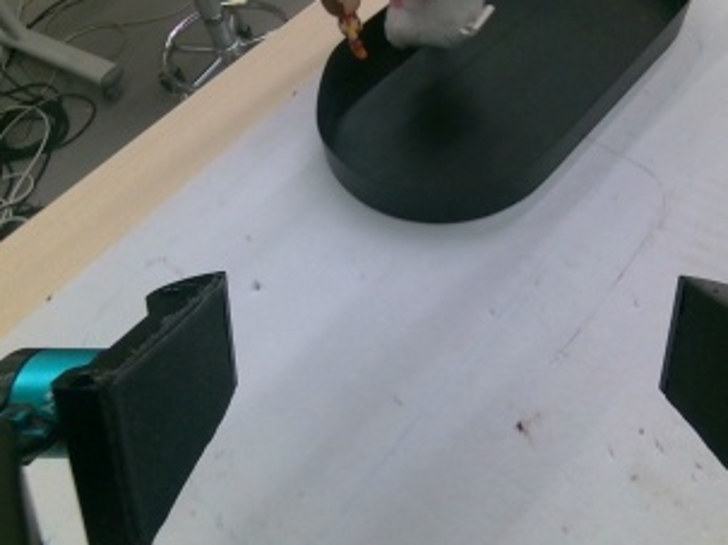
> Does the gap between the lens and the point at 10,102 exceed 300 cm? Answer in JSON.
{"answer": false}
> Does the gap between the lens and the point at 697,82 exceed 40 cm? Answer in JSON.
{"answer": false}
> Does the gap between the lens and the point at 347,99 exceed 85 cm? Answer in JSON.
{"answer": false}
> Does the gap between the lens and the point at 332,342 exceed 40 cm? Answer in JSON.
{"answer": false}
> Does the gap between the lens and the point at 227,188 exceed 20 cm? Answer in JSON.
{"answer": true}
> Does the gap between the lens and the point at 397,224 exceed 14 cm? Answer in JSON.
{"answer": true}
